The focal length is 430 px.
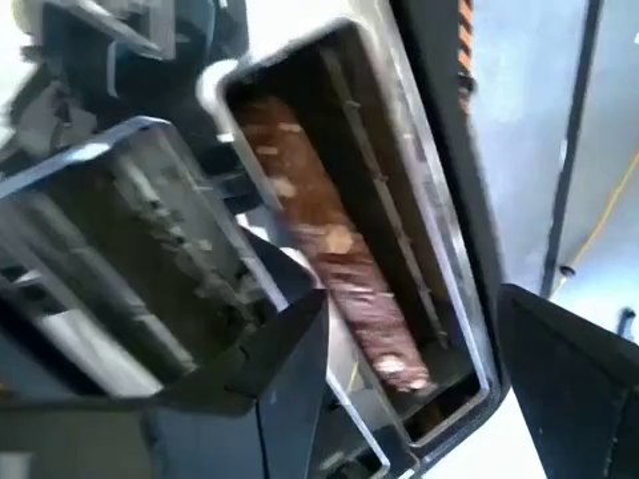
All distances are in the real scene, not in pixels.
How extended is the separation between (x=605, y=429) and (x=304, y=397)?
50 millimetres

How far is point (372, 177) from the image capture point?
10.7 cm

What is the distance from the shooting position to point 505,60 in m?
1.281

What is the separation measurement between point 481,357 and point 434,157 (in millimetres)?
78

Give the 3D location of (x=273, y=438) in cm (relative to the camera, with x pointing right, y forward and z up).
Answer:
(-0.7, 6.7, -3.0)

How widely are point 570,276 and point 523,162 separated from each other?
2.114 ft

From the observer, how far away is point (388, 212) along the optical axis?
112mm

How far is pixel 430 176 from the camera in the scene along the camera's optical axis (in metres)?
0.110

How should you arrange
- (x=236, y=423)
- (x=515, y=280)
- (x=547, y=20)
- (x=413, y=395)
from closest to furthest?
(x=236, y=423) < (x=413, y=395) < (x=547, y=20) < (x=515, y=280)

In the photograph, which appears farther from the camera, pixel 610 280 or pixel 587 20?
pixel 610 280

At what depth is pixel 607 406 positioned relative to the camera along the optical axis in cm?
6.0

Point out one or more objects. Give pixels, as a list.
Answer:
- browned toast slice (329, 285)

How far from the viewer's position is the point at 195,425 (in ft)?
0.144

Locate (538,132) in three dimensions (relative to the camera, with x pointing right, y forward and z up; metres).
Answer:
(0.758, 1.435, 0.371)

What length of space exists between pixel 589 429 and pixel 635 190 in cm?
214.0

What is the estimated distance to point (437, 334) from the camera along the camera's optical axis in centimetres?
13.5

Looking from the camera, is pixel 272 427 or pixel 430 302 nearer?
pixel 272 427

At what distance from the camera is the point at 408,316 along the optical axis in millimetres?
128
